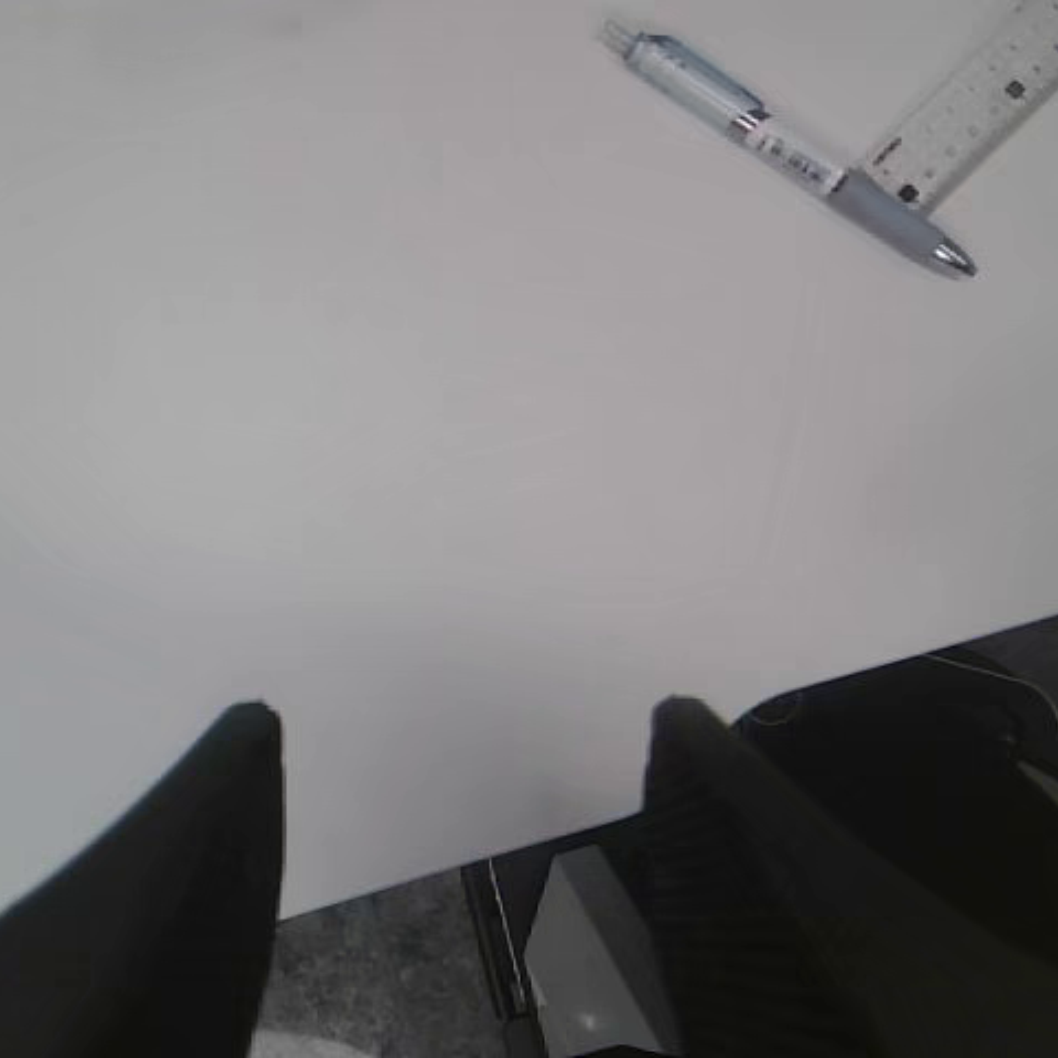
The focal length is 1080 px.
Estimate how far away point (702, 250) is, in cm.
37.0
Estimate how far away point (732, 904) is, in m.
0.09
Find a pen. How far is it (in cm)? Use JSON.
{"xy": [660, 60], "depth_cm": 36.5}
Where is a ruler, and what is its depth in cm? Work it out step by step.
Location: (964, 120)
Edges: (974, 53), (1030, 112)
Span in the image = √((1030 − 974)² + (112 − 53)²) = 81 px
Actual span ≈ 2.8 cm
Distance from the camera = focal length × actual span / span in the image = 1080 × 2.8 / 81 = 37.3 cm
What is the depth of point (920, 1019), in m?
0.06
